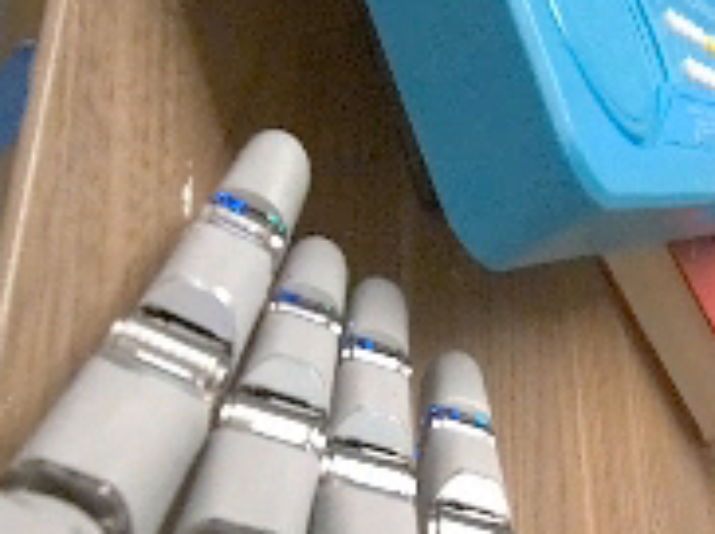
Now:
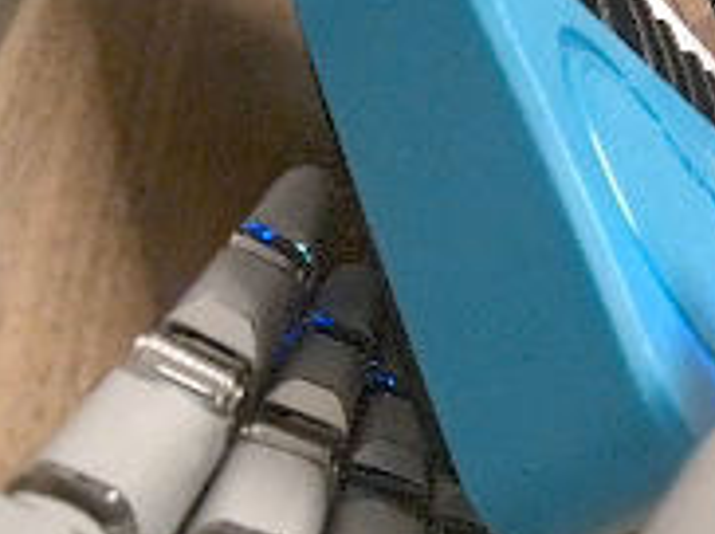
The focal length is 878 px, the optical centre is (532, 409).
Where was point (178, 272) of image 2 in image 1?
[220, 57]
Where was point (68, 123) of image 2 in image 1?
out of view
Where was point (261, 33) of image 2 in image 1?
out of view
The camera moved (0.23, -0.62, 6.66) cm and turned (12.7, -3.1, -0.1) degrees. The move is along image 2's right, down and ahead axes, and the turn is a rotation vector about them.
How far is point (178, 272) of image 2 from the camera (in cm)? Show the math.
Same point in image 1: (220, 57)
Lens distortion: small, but non-square pixels can throw off triangulation
Estimated depth ≈ 16.6 cm
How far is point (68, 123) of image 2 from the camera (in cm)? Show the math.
Same point in image 1: out of view, so can't triangulate
Estimated depth ≈ 15.7 cm
